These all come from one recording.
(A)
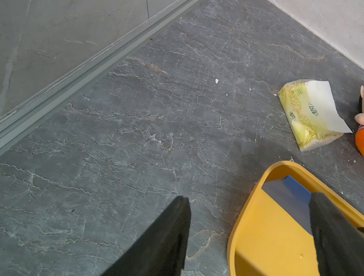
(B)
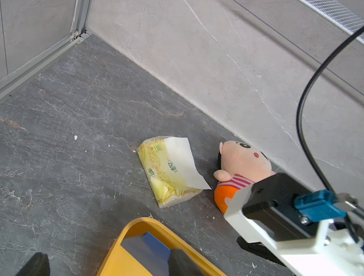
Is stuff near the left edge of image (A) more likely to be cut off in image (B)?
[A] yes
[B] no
A
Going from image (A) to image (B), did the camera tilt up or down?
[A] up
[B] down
A
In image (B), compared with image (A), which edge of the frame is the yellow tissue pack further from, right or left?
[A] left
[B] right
B
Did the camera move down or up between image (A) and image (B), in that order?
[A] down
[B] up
B
